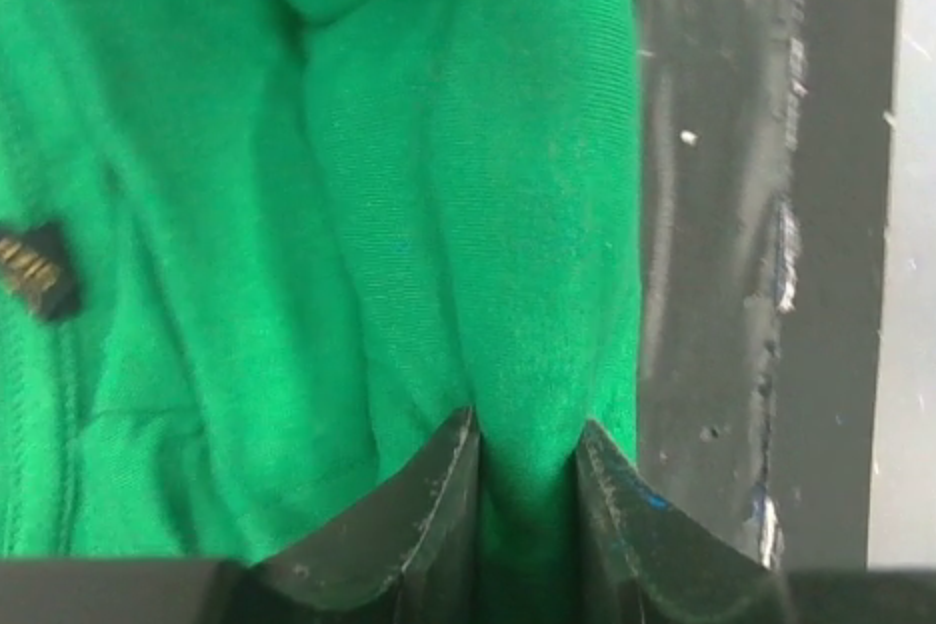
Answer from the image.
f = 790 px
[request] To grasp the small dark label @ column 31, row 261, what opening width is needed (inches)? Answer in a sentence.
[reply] To grasp the small dark label @ column 31, row 261, the gripper must open about 0.5in.
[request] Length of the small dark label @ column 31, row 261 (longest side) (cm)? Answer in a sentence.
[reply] End to end, the small dark label @ column 31, row 261 spans about 1.8cm.
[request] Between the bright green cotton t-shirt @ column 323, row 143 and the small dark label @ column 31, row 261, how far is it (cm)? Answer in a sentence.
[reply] The distance of the small dark label @ column 31, row 261 from the bright green cotton t-shirt @ column 323, row 143 is about 5.4cm.
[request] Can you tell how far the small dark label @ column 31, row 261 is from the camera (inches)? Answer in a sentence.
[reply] The small dark label @ column 31, row 261 lies at roughly 5.3in from the camera.
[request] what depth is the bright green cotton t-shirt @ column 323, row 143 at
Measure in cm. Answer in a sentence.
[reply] The distance between the lens and the bright green cotton t-shirt @ column 323, row 143 is 14.4cm.
